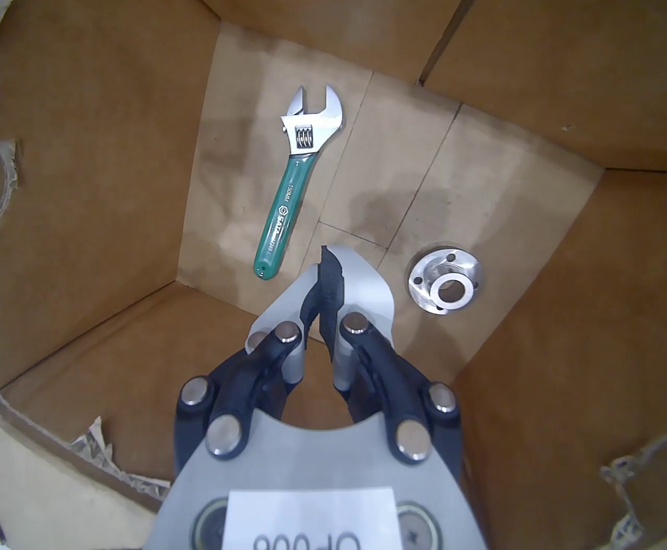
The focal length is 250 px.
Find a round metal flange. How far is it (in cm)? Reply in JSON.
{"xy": [445, 279], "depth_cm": 17.9}
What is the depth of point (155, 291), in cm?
21.8
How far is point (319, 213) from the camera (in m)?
0.202
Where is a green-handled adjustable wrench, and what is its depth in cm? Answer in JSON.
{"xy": [309, 132], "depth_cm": 17.5}
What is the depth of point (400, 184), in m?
0.182
